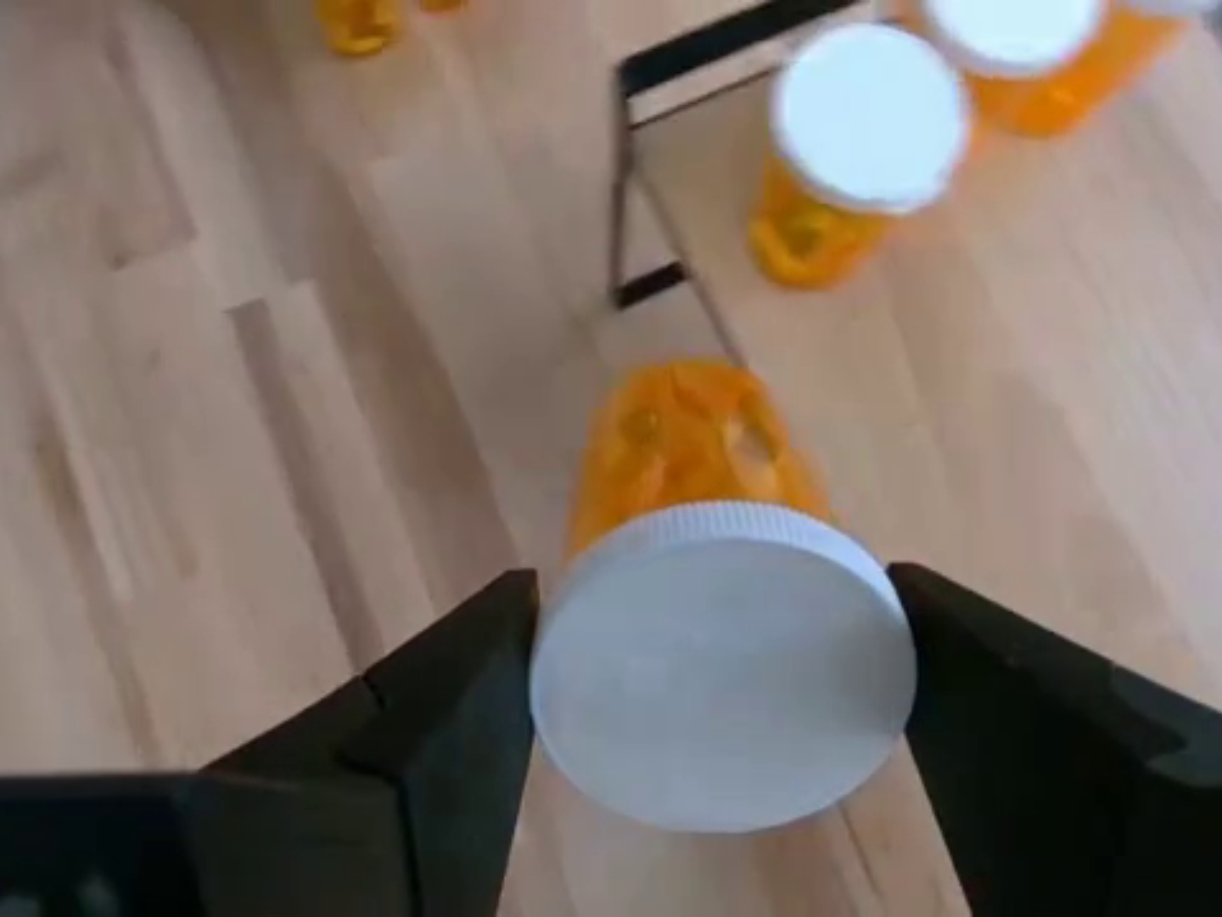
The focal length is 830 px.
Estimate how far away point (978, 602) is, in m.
0.093
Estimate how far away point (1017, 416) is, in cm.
24.1
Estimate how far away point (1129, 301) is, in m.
0.245
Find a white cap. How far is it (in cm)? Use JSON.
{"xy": [724, 650], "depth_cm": 9.5}
